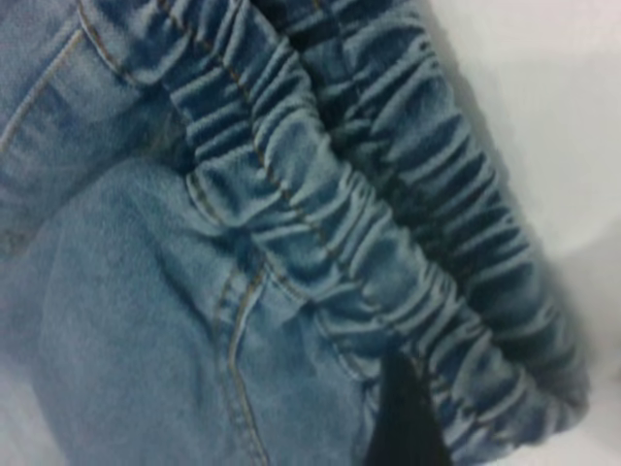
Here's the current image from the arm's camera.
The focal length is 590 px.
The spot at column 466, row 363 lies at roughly 11.9 centimetres from the camera.
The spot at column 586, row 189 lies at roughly 10.6 centimetres from the camera.
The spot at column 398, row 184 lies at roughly 12.5 centimetres from the camera.
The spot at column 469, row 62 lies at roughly 10.9 centimetres from the camera.
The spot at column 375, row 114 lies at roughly 12.1 centimetres from the camera.
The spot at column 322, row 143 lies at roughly 12.3 centimetres from the camera.
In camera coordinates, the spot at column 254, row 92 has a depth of 12.9 centimetres.
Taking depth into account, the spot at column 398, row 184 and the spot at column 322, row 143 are 1.8 centimetres apart.
